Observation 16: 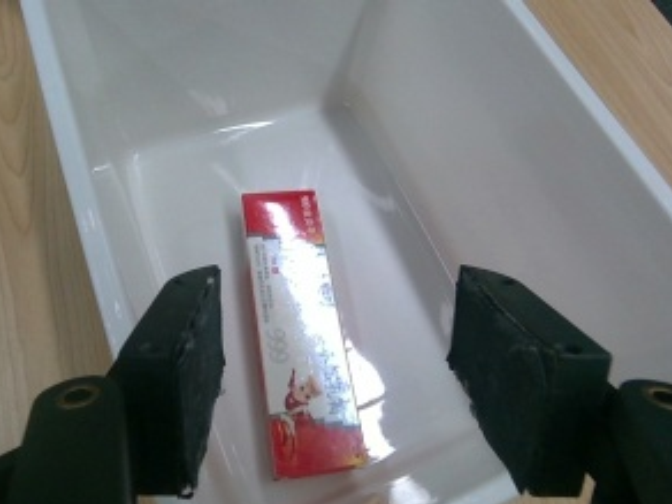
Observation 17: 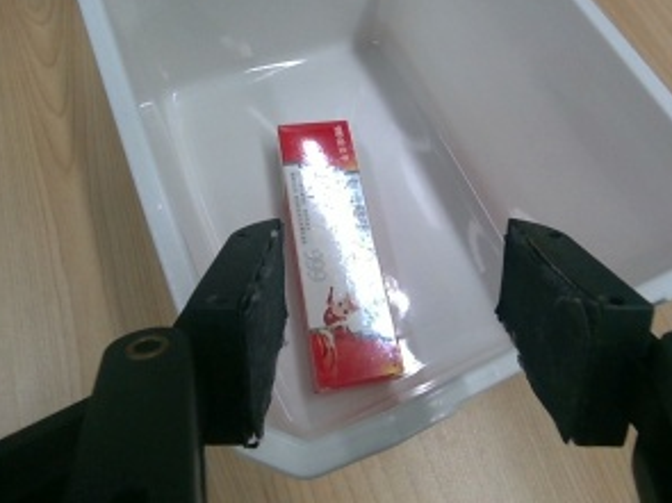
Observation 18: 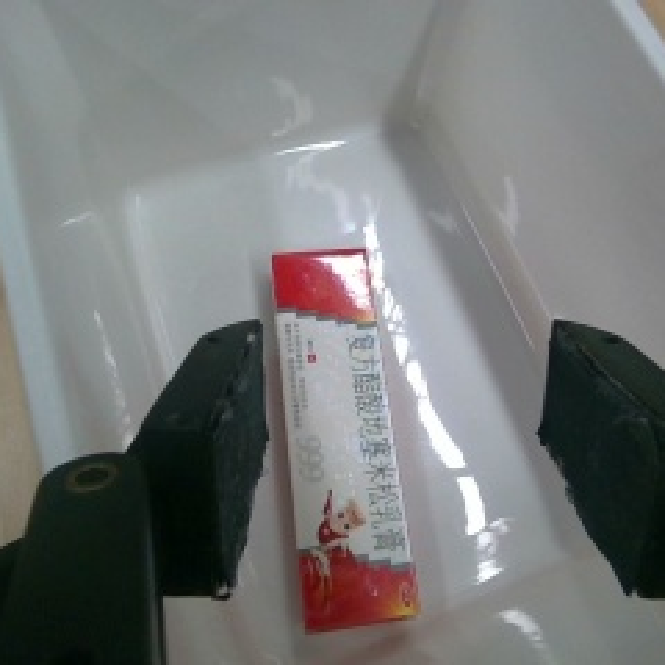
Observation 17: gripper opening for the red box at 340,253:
0.040 meters.
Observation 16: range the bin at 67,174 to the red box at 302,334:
0.131 meters.
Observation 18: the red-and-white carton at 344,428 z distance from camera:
0.228 meters.
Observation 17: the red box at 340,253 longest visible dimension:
0.143 meters.
